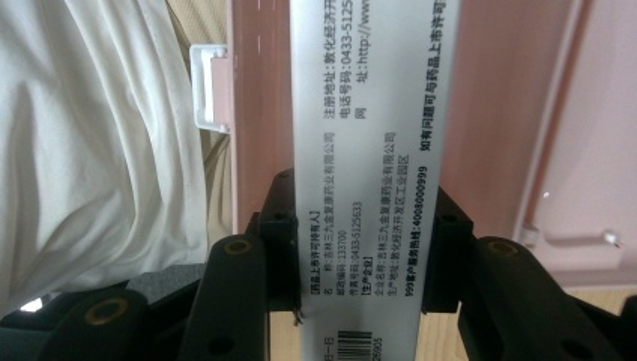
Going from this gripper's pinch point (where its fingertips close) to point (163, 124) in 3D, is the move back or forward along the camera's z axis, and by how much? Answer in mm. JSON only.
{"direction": "forward", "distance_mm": 190}

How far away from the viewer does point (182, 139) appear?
0.32 meters

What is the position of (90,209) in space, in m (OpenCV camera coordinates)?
(-0.204, 0.027, 0.292)

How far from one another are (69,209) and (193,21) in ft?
0.63

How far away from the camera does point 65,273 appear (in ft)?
1.11

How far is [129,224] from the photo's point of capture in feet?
1.10

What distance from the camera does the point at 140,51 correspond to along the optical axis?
0.28 metres

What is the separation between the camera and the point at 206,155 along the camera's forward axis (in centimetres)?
34.6

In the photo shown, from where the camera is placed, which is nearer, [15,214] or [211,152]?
[15,214]

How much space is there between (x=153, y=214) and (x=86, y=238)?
62mm

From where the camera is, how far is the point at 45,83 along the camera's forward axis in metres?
0.25

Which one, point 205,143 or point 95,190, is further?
point 205,143

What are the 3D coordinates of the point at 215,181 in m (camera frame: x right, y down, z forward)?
(-0.112, 0.001, 0.357)

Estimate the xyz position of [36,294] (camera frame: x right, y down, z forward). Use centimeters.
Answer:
(-29.3, 11.9, 33.8)

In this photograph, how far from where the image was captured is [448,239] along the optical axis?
3.01 inches

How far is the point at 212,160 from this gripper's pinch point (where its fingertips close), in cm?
27.2

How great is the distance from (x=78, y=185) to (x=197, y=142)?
0.10 meters

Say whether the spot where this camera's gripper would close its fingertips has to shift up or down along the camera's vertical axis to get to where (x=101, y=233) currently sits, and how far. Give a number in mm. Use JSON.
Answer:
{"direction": "down", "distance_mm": 47}

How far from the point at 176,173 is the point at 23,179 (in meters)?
0.12

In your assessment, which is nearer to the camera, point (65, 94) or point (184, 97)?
point (65, 94)

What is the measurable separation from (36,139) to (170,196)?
11.7cm

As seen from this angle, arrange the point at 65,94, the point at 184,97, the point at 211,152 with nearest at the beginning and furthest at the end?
the point at 65,94, the point at 184,97, the point at 211,152

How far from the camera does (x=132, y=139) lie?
29.7 centimetres

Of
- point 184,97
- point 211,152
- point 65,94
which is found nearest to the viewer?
point 65,94

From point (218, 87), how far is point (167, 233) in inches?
9.55

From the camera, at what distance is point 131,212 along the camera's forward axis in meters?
0.33

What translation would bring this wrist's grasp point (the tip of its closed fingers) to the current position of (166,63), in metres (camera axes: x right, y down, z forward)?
(-0.143, -0.109, 0.174)
